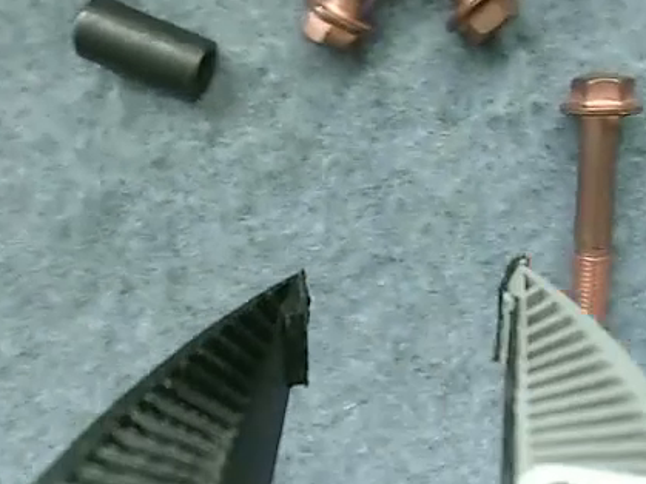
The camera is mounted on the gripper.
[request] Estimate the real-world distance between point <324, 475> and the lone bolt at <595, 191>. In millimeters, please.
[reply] 114
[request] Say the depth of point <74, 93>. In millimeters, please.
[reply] 199
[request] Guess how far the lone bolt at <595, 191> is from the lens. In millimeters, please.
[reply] 177
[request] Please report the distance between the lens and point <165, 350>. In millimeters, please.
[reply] 212
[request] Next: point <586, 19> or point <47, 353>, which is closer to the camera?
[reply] point <586, 19>
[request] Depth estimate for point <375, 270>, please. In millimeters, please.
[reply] 199
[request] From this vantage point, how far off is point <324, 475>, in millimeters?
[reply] 214
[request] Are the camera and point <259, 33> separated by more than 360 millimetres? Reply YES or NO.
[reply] NO.
